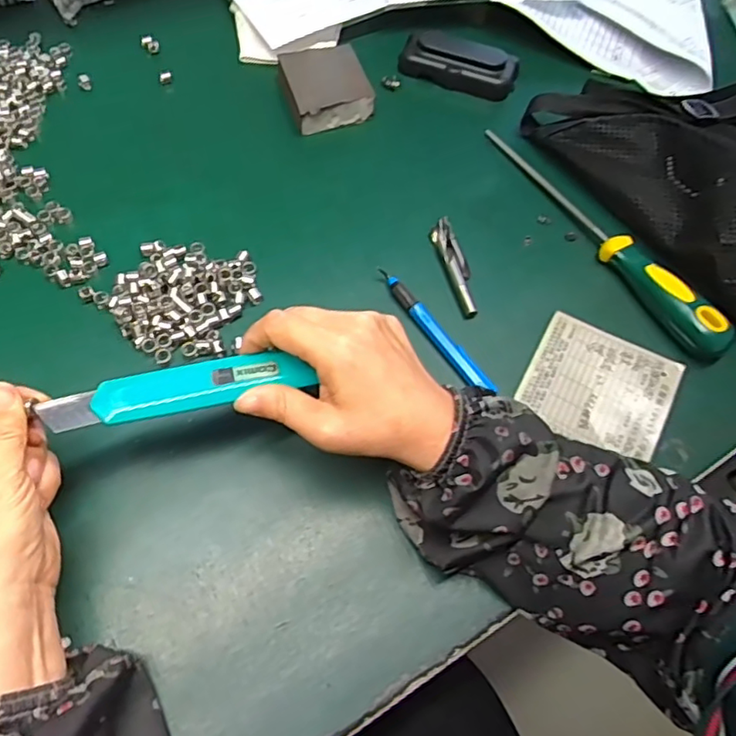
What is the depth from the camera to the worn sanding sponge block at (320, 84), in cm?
51.2
